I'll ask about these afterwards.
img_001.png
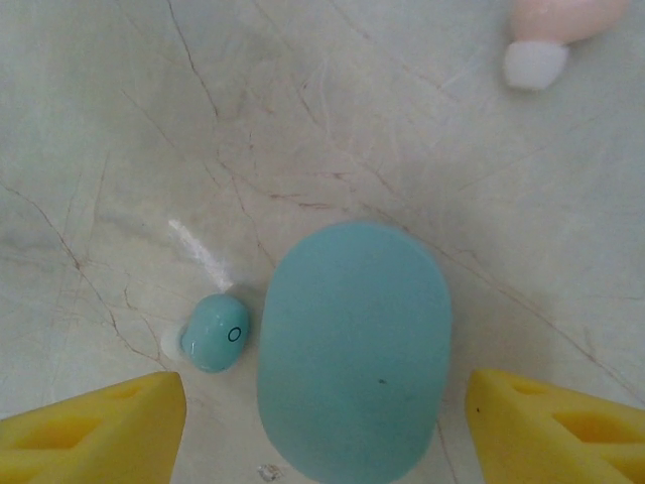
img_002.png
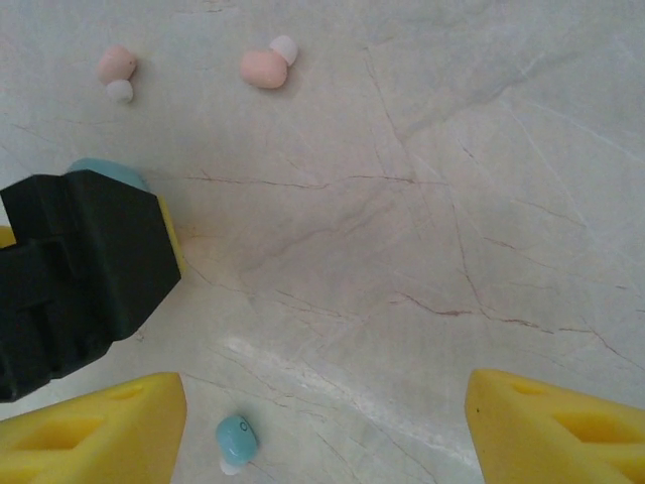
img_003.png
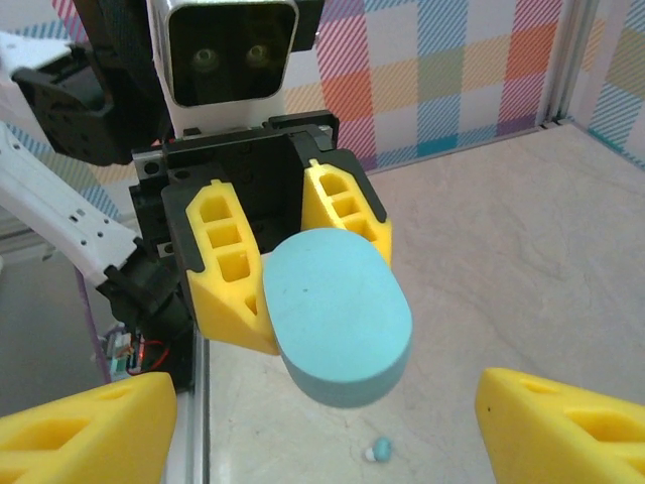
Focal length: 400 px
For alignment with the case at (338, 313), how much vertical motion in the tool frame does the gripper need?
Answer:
0.005 m up
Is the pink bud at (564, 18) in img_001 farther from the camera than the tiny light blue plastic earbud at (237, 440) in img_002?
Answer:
No
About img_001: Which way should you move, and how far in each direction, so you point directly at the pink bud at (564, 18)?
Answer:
0.049 m right and 0.078 m up
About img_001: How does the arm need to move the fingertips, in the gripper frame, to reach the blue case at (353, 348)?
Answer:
0.006 m right, 0.017 m up and 0.004 m back
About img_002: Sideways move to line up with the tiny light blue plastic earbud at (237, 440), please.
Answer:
0.038 m left
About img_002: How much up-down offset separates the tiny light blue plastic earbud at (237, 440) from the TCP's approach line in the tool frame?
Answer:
0.086 m down
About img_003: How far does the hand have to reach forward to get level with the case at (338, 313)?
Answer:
0.025 m
